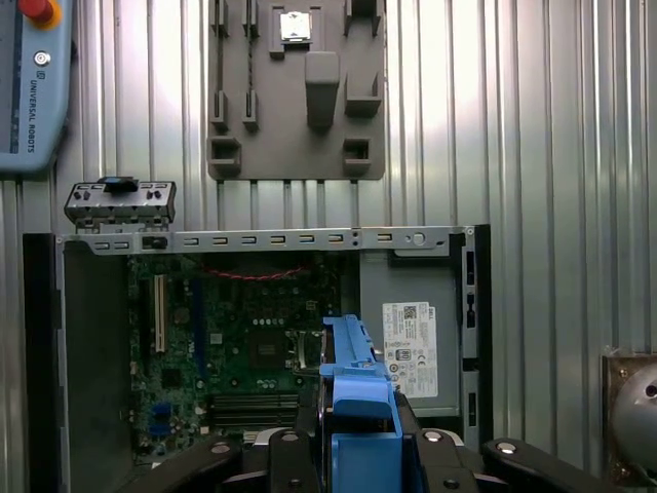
Is it the case that pixel x=457, y=364 is closer to the camera than pixel x=91, y=17?
yes
Guess how far pixel x=353, y=279 is from the lens. (in mm) Roughly is fine.
~433 millimeters
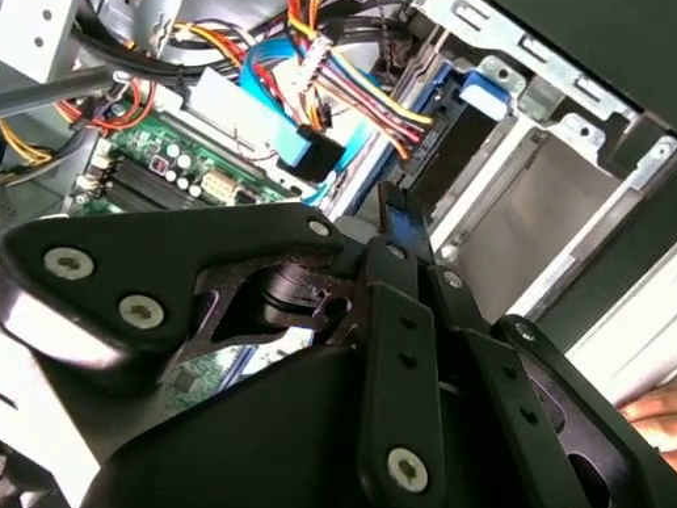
Is it the case that pixel x=349, y=488 is closer to the camera than pixel x=408, y=159?
yes
Guess how far pixel x=268, y=273 is from the lens. (in mm) Roughly is fine.
~109 millimeters
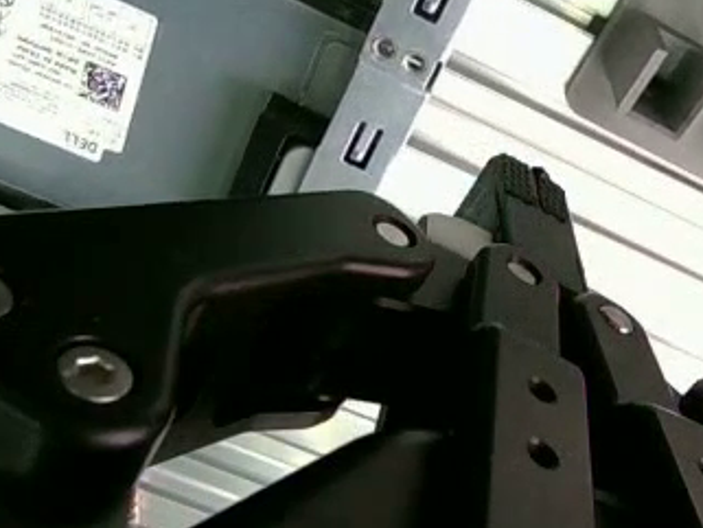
Is it the case that pixel x=22, y=154 is closer to the camera than pixel x=649, y=305?
yes
Guess how far pixel x=141, y=23 is from the lens. (in mm) Roughly is fine.
~203 millimeters
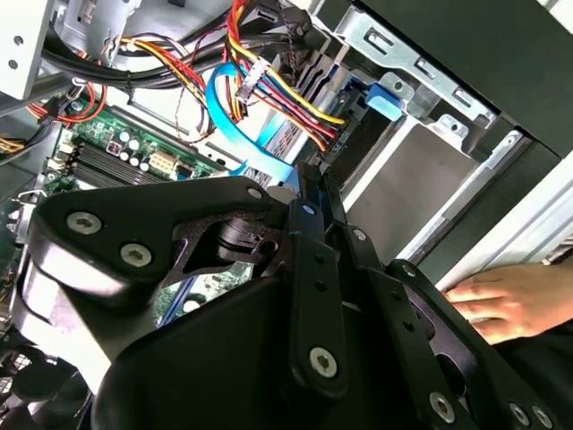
Is it the case that pixel x=342, y=279 is closer to the camera than pixel x=94, y=318?
no
Guess how far pixel x=222, y=117 is from the lens. (in mm) Roughly is fine.
~153 millimeters
